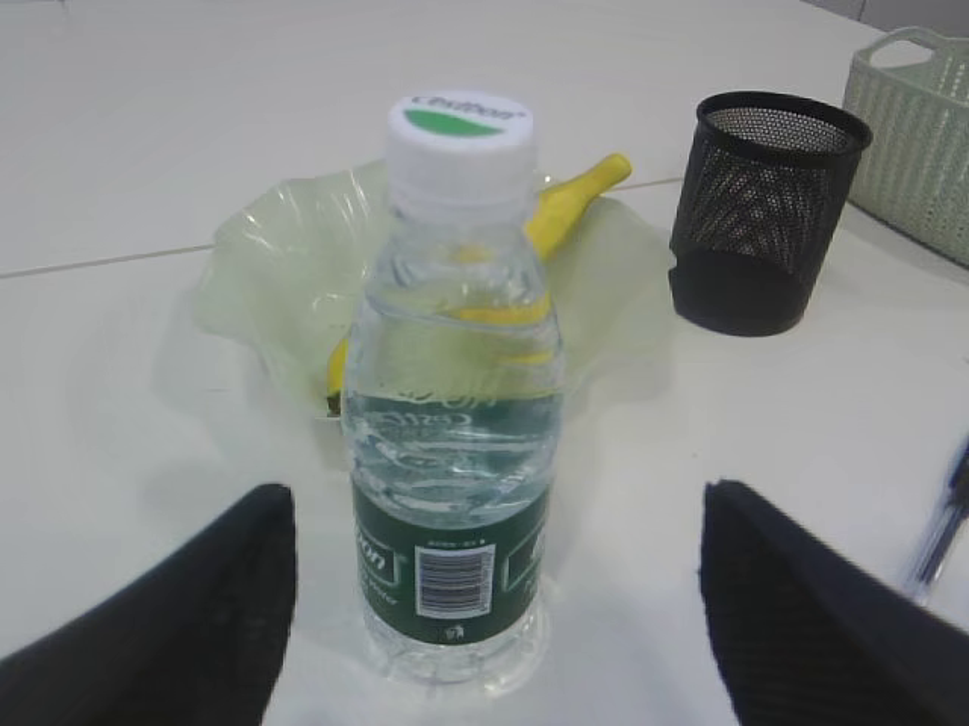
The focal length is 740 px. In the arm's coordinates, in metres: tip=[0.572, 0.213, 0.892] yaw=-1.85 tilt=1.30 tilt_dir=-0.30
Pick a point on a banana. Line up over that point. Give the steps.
Banana: at (563, 203)
Where the gripper would land: below the image
Offset right in the image ≈ 0.040 m
Offset up in the image ≈ 0.270 m
Image right, in the arm's axes = (cos(yaw), sin(yaw)) = (cos(-1.85), sin(-1.85)) = (-0.276, -0.961)
Image up, in the arm's axes = (-sin(yaw), cos(yaw)) = (0.961, -0.276)
Move = offset right · image right + offset up · image up = 0.040 · (-0.276, -0.961) + 0.270 · (0.961, -0.276) = (0.248, -0.113) m
Goal = tip + move = (0.572, 0.213) + (0.248, -0.113) = (0.820, 0.100) m
Length of the move = √(0.248² + (-0.113)²) = 0.273 m
Lined up to begin with (within 0.02 m)? 0.273 ≥ 0.02, so no
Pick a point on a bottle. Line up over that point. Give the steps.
Bottle: at (456, 366)
Where the gripper would land: below the image
Offset right in the image ≈ -0.009 m
Offset up in the image ≈ 0.055 m
Image right, in the arm's axes = (cos(yaw), sin(yaw)) = (cos(-1.85), sin(-1.85)) = (-0.276, -0.961)
Image up, in the arm's axes = (-sin(yaw), cos(yaw)) = (0.961, -0.276)
Move = offset right · image right + offset up · image up = -0.009 · (-0.276, -0.961) + 0.055 · (0.961, -0.276) = (0.055, -0.007) m
Goal = tip + move = (0.572, 0.213) + (0.055, -0.007) = (0.627, 0.206) m
Length of the move = √(0.055² + (-0.007)²) = 0.055 m
Lined up to begin with (within 0.02 m)? 0.055 ≥ 0.02, so no
